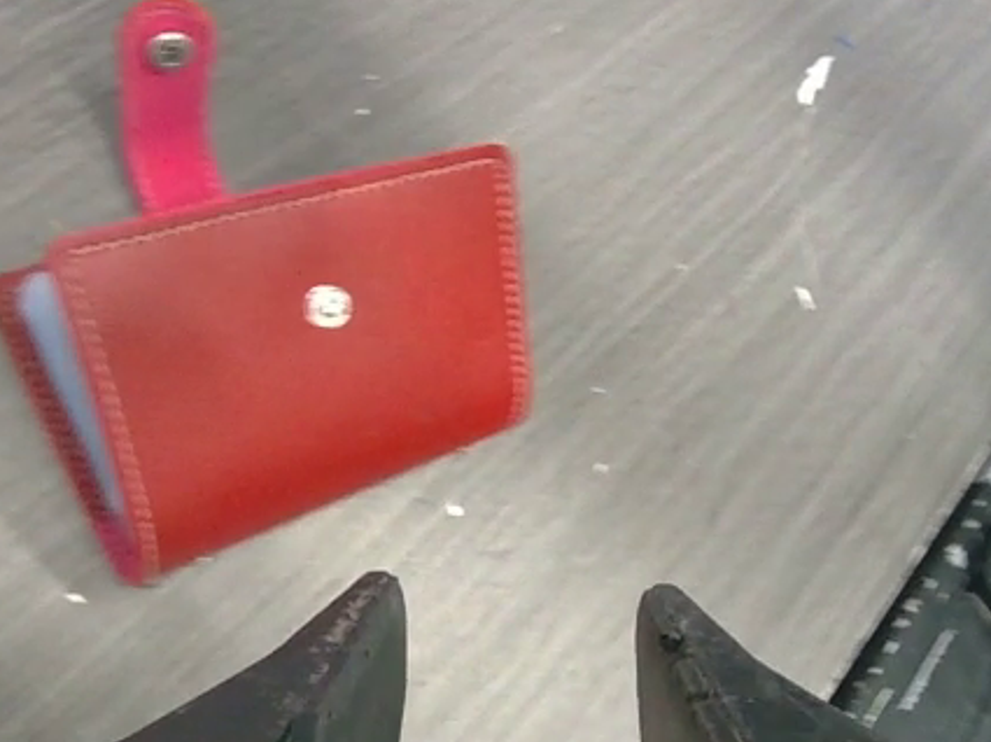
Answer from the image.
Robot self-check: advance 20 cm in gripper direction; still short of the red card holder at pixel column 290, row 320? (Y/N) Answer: N
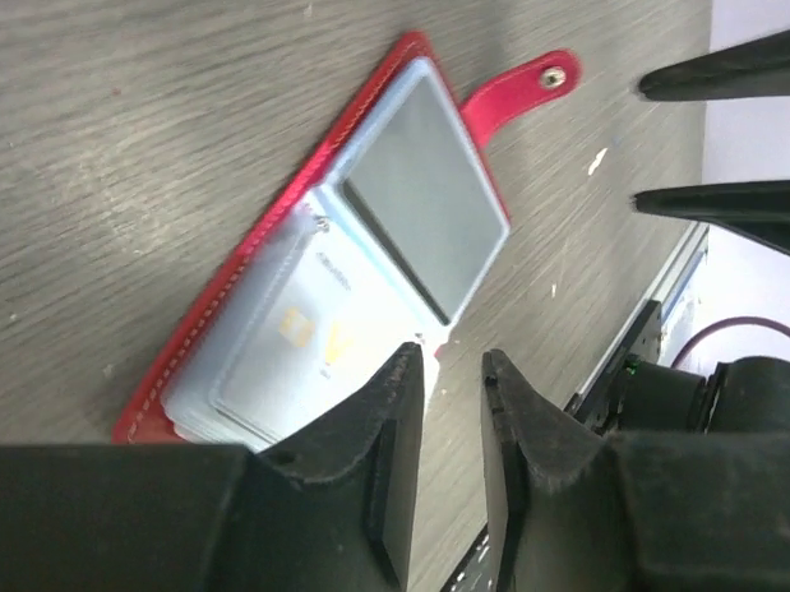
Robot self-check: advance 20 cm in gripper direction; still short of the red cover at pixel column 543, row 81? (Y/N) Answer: N
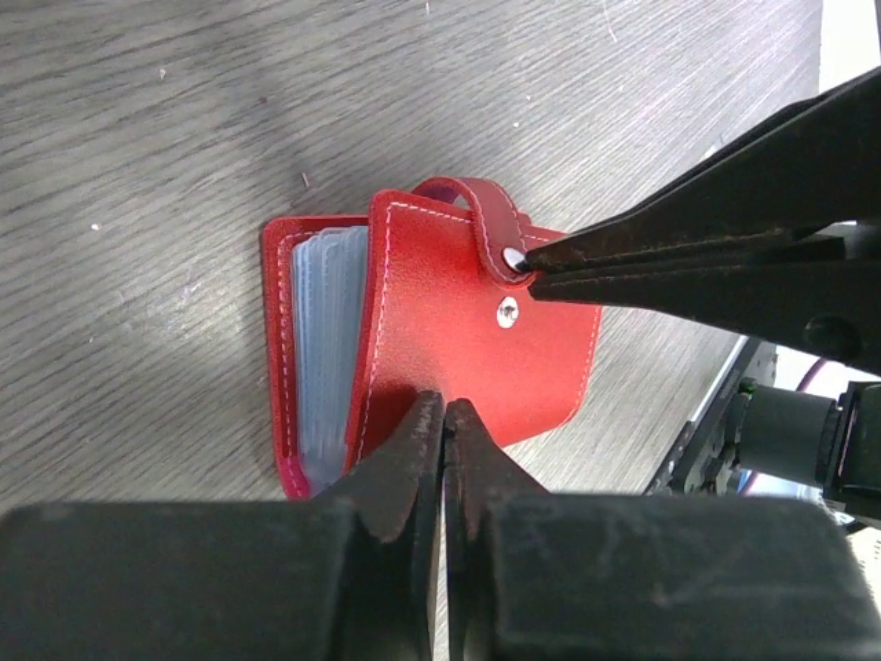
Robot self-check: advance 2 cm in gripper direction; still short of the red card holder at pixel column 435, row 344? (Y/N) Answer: N
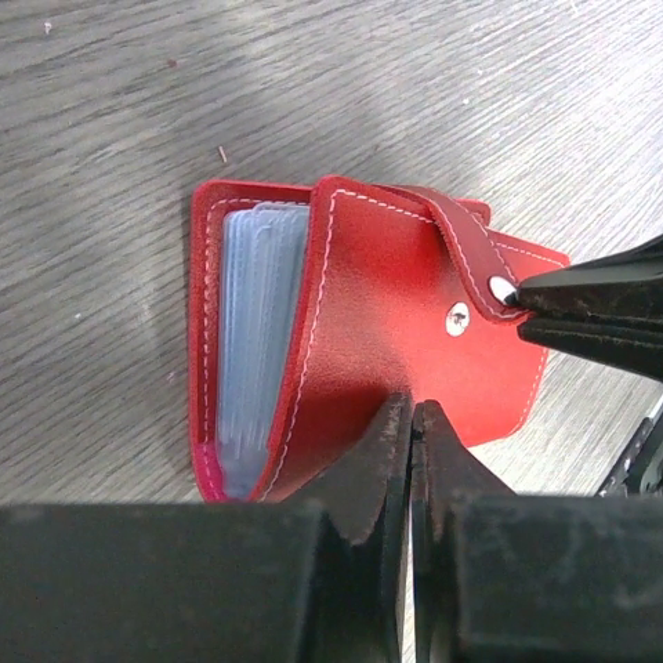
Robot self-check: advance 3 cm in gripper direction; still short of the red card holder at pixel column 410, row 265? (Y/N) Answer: N
